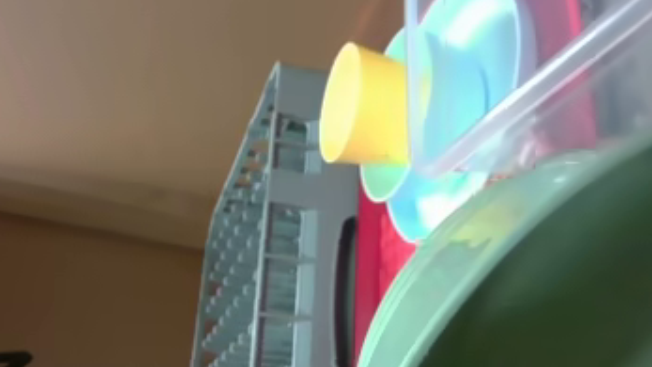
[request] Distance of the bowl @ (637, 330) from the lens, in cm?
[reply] 11.6
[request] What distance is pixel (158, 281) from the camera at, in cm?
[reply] 120.2
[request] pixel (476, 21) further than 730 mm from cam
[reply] no
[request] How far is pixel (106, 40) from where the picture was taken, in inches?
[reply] 32.1
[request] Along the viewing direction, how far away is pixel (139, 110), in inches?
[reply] 37.9
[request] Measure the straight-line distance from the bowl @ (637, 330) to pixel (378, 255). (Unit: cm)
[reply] 40.7
